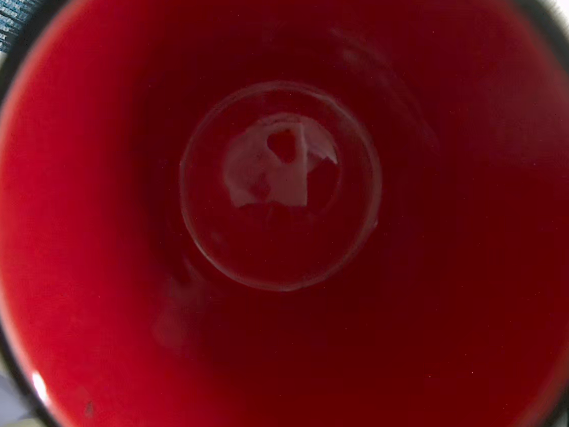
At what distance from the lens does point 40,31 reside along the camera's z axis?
4.8 centimetres

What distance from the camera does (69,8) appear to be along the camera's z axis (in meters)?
0.049

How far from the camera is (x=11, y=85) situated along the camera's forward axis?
0.048m

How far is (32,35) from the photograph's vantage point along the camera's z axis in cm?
4.8

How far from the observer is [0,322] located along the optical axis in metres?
0.050

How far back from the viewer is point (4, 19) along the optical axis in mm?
523
